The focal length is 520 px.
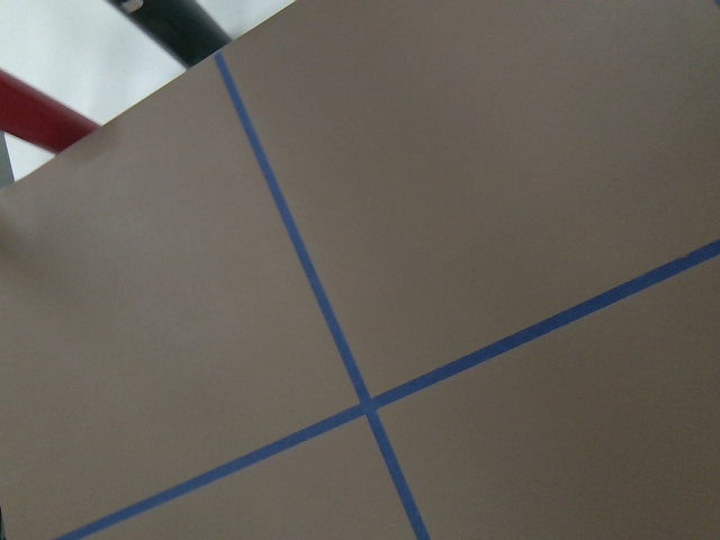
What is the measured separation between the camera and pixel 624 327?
1.267 feet

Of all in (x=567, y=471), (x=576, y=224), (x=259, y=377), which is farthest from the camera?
(x=259, y=377)

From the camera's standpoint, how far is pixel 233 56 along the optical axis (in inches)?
21.46

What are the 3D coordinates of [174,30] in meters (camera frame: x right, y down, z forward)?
(-0.209, -0.273, 0.588)

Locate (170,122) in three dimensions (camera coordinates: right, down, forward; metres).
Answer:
(-0.201, -0.160, 0.554)

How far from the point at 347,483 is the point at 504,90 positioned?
356mm

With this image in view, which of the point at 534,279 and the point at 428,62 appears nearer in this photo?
the point at 534,279

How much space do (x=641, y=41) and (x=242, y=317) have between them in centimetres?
41.2

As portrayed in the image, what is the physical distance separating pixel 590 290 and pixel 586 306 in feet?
0.041

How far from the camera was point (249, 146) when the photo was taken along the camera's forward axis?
0.519 meters

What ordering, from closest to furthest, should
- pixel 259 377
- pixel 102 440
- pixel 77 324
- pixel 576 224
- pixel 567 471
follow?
pixel 567 471 < pixel 576 224 < pixel 259 377 < pixel 102 440 < pixel 77 324

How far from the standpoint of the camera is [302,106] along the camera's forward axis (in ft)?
1.669

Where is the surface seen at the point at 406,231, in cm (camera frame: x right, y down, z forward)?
(4.0, -3.6, 45.3)

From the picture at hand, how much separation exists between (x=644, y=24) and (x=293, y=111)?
0.312m

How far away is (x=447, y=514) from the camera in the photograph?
0.401m

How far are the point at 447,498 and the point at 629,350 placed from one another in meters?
0.176

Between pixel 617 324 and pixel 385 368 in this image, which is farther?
pixel 385 368

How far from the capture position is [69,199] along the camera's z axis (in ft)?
1.895

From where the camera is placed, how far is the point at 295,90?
514 mm

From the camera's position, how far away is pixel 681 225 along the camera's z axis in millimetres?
387

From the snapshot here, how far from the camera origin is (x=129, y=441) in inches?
19.63

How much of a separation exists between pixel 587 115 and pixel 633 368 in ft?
0.664

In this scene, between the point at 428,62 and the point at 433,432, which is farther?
the point at 428,62
